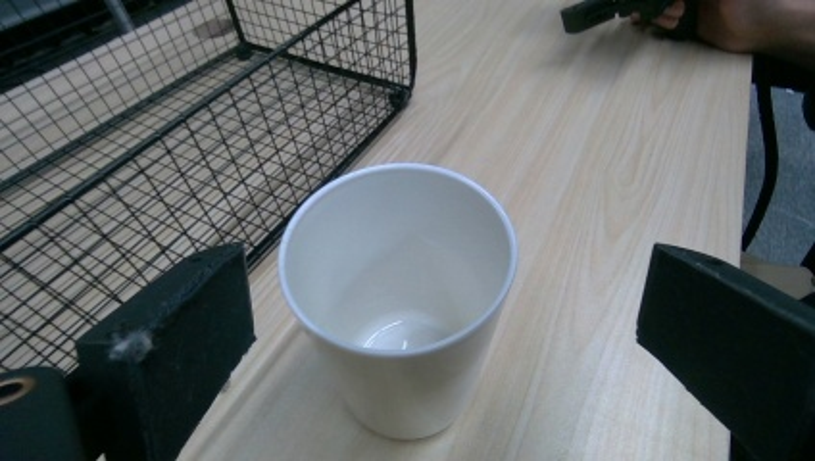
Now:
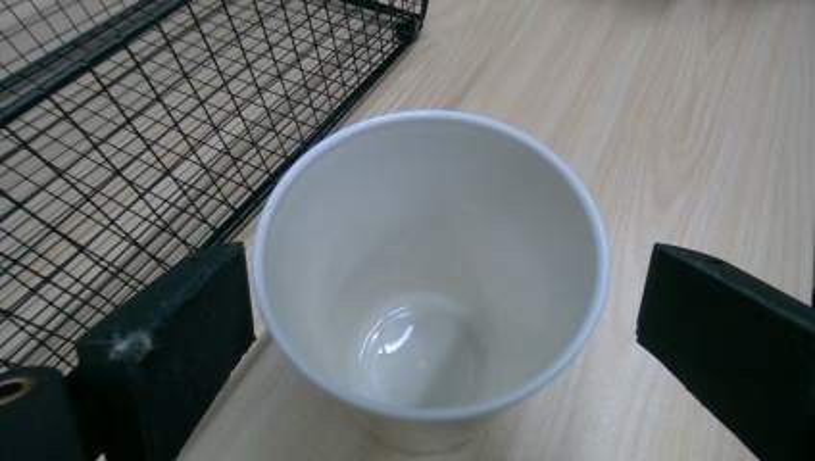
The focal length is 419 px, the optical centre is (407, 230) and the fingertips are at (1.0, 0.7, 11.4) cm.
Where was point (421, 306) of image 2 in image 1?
[407, 321]
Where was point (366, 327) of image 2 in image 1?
[364, 337]
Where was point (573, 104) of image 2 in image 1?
[538, 157]
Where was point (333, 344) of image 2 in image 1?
[336, 345]
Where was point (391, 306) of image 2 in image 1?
[383, 321]
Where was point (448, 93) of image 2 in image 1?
[433, 149]
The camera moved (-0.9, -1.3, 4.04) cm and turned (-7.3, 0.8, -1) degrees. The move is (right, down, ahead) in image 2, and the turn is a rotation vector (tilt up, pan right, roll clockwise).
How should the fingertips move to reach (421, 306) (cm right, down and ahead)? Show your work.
Match in image 1: (407, 321)
Lens distortion: small
Corrected for the turn = (407, 321) rotated by (7.3, -0.8, 1) degrees = (400, 266)
Disparity in y = 266 - 306 = -40 px
Pixels from centre = 266 - 230 = 36 px
Depth = (focal length * move down - pixels from centre * move ahead) / disparity = (419 * (-1.3) - 36 * 4.04) / (-40) = (-544.7 - 145.44) / (-40) = -690.14 / (-40) = 17.3 cm
Right of the camera = (x - centre x) * depth / focal length = (421 - 407) * 17.3 / 419 = 0.6 cm
Down from the camera = (y - centre y) * depth / focal length = (306 - 230) * 17.3 / 419 = 3.1 cm
From the fingertips = (right, down, depth) - fingertips = (0.6, 3.1, 17.3) - (1.0, 0.7, 11.4) = (-0.4, 2.4, 5.9) cm
Between the fingers? no
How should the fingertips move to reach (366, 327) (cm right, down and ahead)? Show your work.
Match in image 1: (364, 337)
Lens distortion: small
Corrected for the turn = (364, 337) rotated by (7.3, -0.8, 1) degrees = (358, 281)
Disparity in y = 281 - 327 = -46 px
Pixels from centre = 281 - 230 = 51 px
Depth = (focal length * move down - pixels from centre * move ahead) / disparity = (419 * (-1.3) - 51 * 4.04) / (-46) = (-544.7 - 206.04) / (-46) = -750.74 / (-46) = 16.3 cm
Right of the camera = (x - centre x) * depth / focal length = (366 - 407) * 16.3 / 419 = -1.6 cm
Down from the camera = (y - centre y) * depth / focal length = (327 - 230) * 16.3 / 419 = 3.8 cm
From the fingertips = (right, down, depth) - fingertips = (-1.6, 3.8, 16.3) - (1.0, 0.7, 11.4) = (-2.6, 3.1, 4.9) cm
Between the fingers? no
